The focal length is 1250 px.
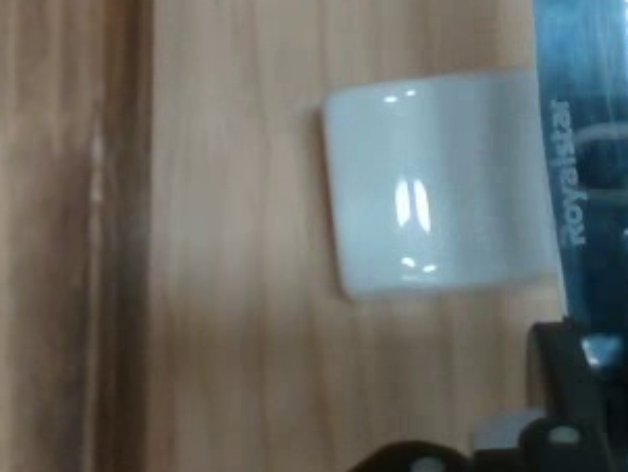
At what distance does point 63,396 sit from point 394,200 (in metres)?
0.100

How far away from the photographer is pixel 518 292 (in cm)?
25.3

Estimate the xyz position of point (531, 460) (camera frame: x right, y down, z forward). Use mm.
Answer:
(24, 25, 138)

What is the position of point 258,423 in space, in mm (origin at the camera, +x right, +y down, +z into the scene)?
(-12, 39, 266)

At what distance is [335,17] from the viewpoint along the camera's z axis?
0.897 ft

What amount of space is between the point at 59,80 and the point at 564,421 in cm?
8.1

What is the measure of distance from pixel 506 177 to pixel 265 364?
67mm

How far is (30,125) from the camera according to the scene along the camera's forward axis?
0.564 ft

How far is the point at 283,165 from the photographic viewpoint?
27.2 centimetres

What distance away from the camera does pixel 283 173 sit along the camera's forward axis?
0.271 metres

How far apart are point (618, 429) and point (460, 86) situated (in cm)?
8.3

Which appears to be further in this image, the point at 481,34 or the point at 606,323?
the point at 481,34

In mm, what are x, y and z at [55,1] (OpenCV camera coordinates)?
(-35, -32, 174)

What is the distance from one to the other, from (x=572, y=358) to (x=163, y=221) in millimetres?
124

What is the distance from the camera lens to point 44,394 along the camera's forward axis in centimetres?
16.4

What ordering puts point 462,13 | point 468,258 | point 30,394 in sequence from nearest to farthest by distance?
point 30,394, point 468,258, point 462,13

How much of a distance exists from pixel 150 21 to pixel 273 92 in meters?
0.089

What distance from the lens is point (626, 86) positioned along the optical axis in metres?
0.182

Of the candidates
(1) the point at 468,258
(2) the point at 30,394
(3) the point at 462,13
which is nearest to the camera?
(2) the point at 30,394

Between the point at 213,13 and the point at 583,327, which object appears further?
the point at 213,13

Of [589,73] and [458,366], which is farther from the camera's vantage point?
[458,366]

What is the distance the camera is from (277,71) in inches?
10.83

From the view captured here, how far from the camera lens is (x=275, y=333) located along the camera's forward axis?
0.267 metres
